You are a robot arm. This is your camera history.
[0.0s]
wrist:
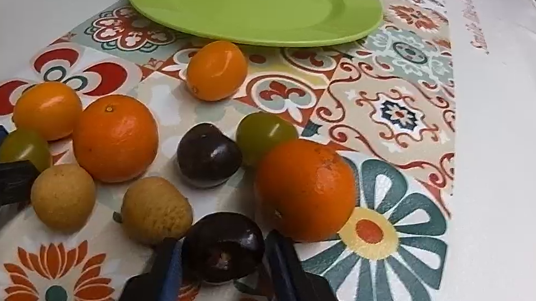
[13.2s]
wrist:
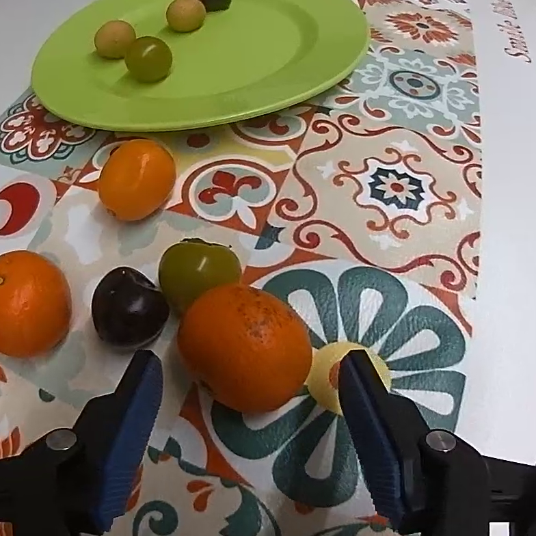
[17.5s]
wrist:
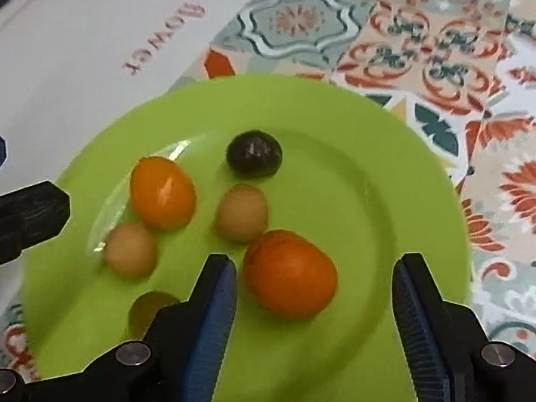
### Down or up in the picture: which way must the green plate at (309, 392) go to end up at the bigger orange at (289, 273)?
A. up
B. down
A. up

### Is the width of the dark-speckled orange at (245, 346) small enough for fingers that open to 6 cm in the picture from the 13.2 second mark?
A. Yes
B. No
A. Yes

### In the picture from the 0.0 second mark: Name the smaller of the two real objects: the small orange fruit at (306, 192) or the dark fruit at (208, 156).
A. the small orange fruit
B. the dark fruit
B. the dark fruit

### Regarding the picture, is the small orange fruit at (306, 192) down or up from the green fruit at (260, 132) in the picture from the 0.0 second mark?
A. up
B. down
B. down

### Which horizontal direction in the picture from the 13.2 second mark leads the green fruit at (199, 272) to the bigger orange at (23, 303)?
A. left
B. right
A. left

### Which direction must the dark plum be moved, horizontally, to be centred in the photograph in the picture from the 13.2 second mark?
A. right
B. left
A. right

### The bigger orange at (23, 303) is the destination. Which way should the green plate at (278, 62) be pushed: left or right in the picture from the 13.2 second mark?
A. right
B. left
B. left

